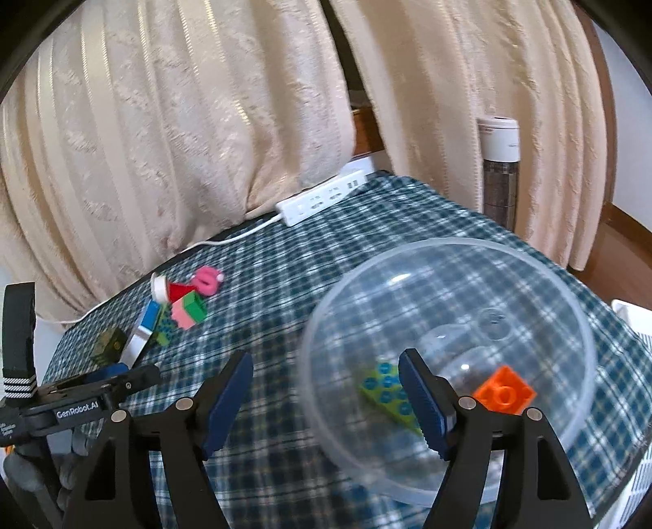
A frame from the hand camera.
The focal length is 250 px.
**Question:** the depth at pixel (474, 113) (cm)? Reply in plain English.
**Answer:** The camera is 36.1cm from pixel (474, 113).

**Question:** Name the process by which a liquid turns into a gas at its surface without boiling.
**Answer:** Evaporation

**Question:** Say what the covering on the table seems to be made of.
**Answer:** It seems to be made of woven fabric.

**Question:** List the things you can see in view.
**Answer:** There are black and blue gripper fingers, a round translucent plastic item, toy bricks, colourful blocks, a white power strip, a checked cloth, a container with a white lid and cream curtains.

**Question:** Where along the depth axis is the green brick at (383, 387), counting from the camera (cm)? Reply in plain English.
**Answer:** Roughly 15.1cm from the viewpoint.

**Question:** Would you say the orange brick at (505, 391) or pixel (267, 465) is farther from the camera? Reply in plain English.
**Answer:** Pixel (267, 465) is farther.

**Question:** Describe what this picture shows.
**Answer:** A robot's black gripper fingers reach over a table with a checked cloth, where a round translucent plastic item lies near toy bricks and a small pile of colourful blocks in front of cream curtains.

